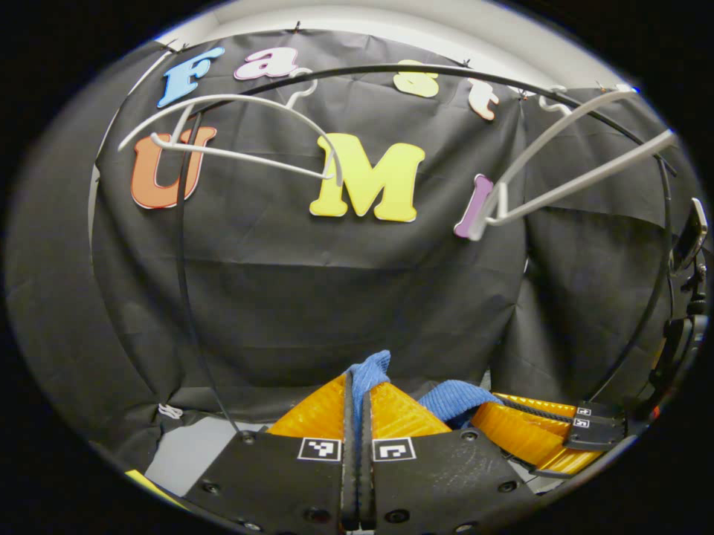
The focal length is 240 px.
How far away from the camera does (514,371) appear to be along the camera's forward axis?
658mm

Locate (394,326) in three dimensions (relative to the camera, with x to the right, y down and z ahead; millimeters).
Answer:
(123, 219, 747)

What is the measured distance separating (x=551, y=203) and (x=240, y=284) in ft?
3.375

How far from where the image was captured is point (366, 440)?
0.196 feet

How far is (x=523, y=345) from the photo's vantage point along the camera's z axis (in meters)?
0.653

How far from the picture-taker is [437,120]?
0.516 metres

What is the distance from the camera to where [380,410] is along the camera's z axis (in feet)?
0.268

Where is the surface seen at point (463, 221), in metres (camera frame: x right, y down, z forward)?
(0.327, -0.164, 0.668)

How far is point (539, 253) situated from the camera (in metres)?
0.659

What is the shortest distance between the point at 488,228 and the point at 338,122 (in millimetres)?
576

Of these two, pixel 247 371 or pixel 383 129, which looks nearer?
pixel 383 129

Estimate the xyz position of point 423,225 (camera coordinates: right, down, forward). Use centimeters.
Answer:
(18.6, -13.5, 64.0)

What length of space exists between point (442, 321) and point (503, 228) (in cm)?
41.1

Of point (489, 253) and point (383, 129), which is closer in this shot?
point (383, 129)

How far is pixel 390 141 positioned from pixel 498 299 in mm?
656

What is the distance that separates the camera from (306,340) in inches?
26.17

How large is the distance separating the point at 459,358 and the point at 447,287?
32.0 centimetres

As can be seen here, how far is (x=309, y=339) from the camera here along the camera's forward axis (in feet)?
2.190

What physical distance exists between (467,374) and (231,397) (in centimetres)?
89.2

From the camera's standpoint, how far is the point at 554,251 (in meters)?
0.599
